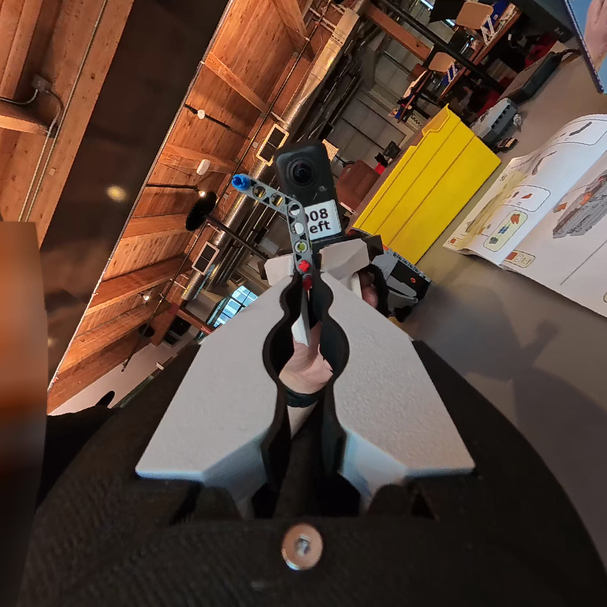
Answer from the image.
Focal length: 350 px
Work out whether the spot at (x=62, y=192) or the green pin located at (x=301, y=247) is the more distant one.
the spot at (x=62, y=192)
Report the point-to-point distance between the blue pin located at (x=239, y=183) and the bent grey beam located at (x=289, y=212). Report lengths in meters.
roughly 0.02m
If I'm looking through this camera, how far away is the blue pin located at (x=239, y=183) (meters)?
roughly 0.14m
What depth would a depth sensor at the camera report for the bent grey beam located at (x=289, y=212) (meters)?
roughly 0.14m
Does the spot at (x=72, y=334) appear closer to the camera than the spot at (x=568, y=204) in this picture? Answer yes or no.
no
Which of the spot at (x=151, y=157) and the spot at (x=440, y=243) is at the greater distance from the camera?
the spot at (x=151, y=157)
The spot at (x=185, y=71) — depth (meters)?
roughly 2.76m
